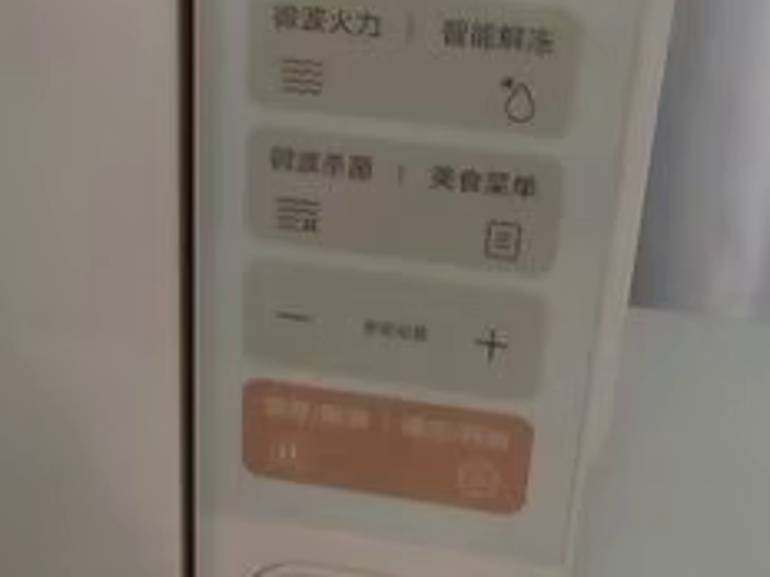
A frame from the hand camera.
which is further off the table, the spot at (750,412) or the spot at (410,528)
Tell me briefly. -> The spot at (410,528) is higher.
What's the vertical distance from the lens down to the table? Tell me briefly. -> It's 9 inches up.
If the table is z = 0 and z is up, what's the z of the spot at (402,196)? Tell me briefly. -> Its height is 6 inches.
